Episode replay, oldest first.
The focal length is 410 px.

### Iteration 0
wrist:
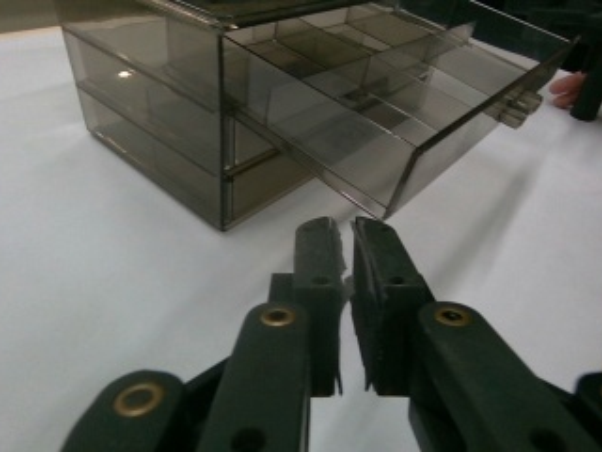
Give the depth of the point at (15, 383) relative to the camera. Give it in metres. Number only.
0.147
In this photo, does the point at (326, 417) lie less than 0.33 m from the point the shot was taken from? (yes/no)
yes
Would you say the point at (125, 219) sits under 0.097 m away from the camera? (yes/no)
no
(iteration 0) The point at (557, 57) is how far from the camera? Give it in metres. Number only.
0.228

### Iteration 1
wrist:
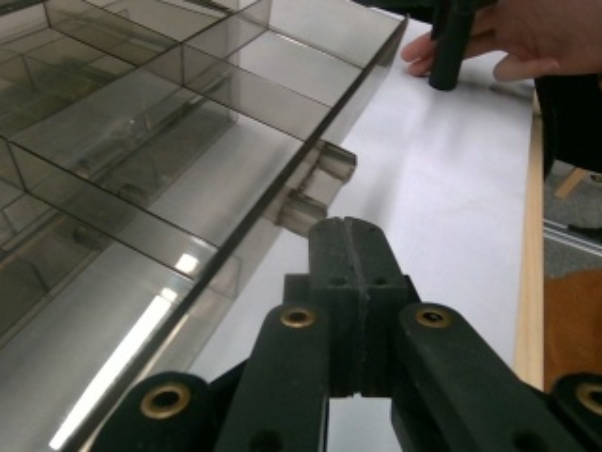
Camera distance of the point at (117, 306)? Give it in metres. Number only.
0.167
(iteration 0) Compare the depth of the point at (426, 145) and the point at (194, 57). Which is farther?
point at (194, 57)

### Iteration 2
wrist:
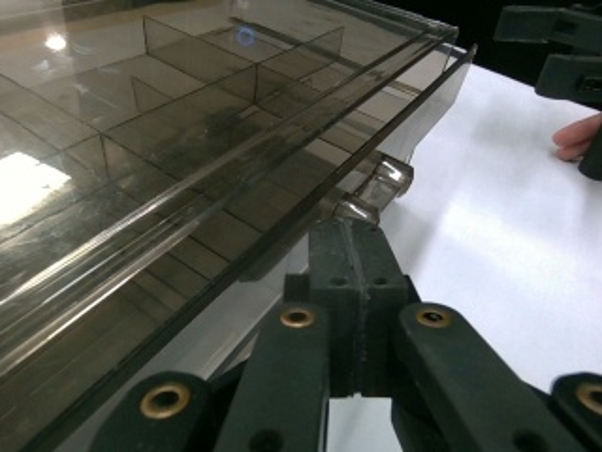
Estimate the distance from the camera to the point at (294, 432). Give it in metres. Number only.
0.049
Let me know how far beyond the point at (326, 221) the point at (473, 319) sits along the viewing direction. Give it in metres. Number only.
0.082
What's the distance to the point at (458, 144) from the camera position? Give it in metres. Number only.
0.319
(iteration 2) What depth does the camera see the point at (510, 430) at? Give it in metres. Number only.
0.048
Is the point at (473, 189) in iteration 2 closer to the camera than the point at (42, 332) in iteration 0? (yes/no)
no
